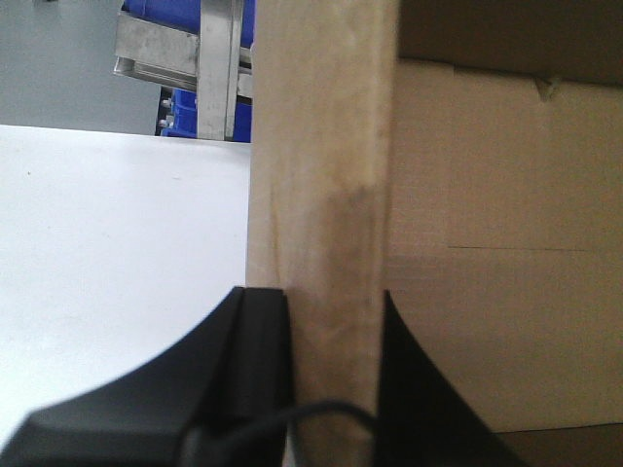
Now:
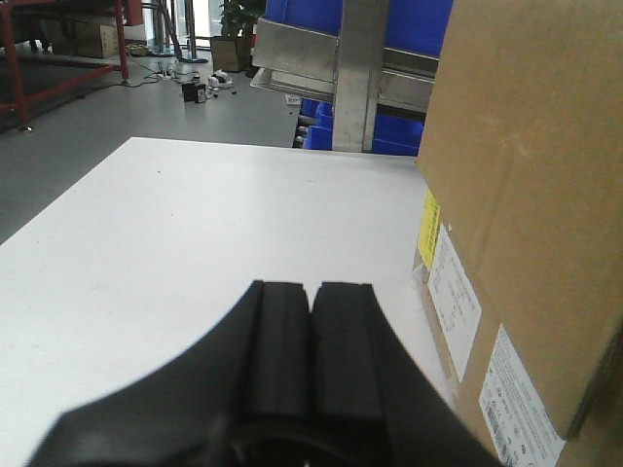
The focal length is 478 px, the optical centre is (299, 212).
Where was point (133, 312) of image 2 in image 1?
[36, 337]
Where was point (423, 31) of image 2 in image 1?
hidden
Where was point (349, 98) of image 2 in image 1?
[211, 94]
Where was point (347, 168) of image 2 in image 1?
[209, 161]
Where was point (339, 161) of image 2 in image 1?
[203, 153]
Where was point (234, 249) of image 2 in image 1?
[114, 263]
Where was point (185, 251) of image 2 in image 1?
[71, 269]
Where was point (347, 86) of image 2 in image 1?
[208, 83]
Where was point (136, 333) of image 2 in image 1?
[43, 356]
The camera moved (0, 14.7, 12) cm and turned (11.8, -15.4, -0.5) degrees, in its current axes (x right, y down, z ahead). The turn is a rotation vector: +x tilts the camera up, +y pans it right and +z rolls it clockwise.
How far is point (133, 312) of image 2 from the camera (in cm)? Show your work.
Match in image 1: (36, 337)
Lens distortion: small
Without the rotation = (36, 337) rotated by (-11.8, 15.4, 0.5) degrees = (171, 429)
Parallax in y = 429 - 312 = 117 px
Pixels from centre = 429 - 212 = 217 px
Depth = (focal length * move down - pixels from centre * move ahead) / parallax = (478 * 14.7 - 217 * 12) / 117 = (7026.6 - 2604) / 117 = 4422.6 / 117 = 37.8 cm
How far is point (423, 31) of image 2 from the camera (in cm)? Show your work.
Match in image 1: hidden, so can't triangulate
Depth by eye ≈ 73.3 cm
